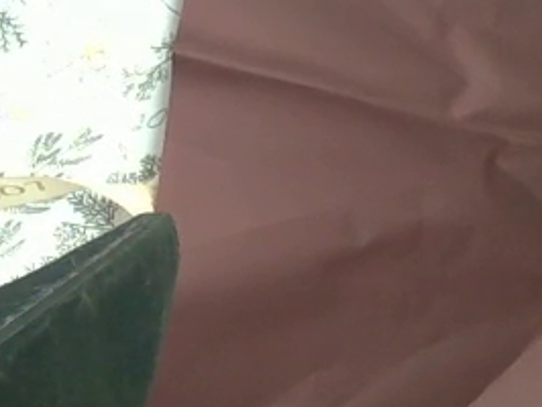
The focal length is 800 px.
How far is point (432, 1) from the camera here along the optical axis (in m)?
0.408

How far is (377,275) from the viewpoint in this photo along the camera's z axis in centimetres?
39.3

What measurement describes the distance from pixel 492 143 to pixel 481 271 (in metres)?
0.069

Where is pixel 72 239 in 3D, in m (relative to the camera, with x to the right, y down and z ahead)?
(-0.083, 0.015, 0.362)

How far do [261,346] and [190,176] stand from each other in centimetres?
8.4

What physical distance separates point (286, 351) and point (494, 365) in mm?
122

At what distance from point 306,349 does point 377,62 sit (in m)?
0.144

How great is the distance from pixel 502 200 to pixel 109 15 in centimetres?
22.1

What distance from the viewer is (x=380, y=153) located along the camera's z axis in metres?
0.396

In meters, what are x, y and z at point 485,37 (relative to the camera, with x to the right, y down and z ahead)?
(0.117, -0.090, 0.420)

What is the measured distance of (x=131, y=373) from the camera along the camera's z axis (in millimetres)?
135

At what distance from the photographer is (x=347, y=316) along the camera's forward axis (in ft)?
1.273

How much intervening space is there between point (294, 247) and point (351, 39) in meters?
0.106

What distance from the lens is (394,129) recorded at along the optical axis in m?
0.399

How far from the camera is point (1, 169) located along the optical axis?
352mm

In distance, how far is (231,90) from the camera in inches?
14.48

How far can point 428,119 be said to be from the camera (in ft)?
1.335

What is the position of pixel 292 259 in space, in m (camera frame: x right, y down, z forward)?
(0.011, 0.025, 0.373)
